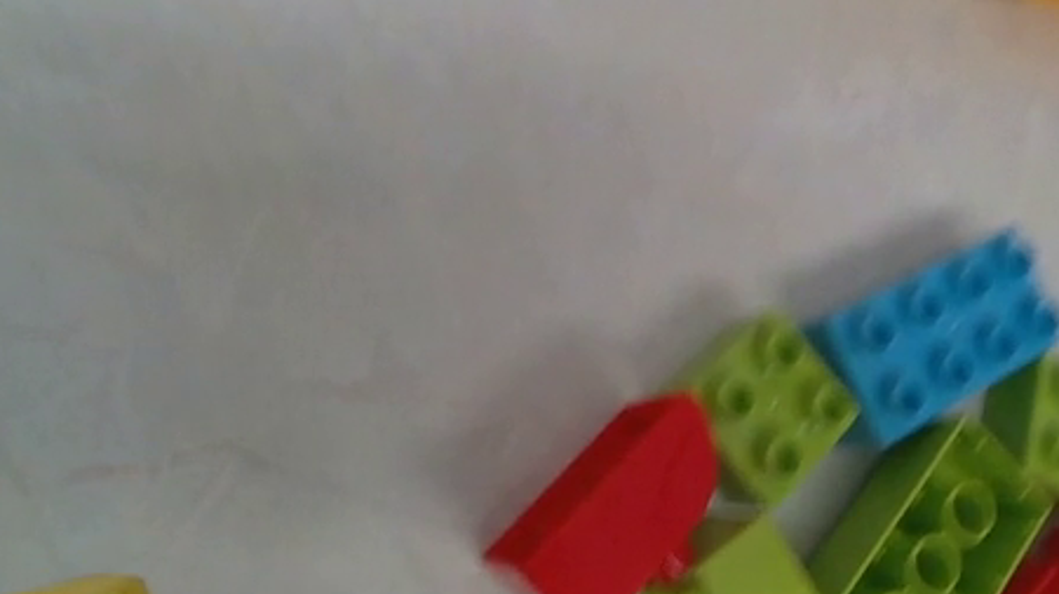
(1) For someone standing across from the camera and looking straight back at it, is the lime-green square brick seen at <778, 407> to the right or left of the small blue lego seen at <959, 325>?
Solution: Right
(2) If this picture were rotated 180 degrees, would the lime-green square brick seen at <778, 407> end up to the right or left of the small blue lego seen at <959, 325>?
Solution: Right
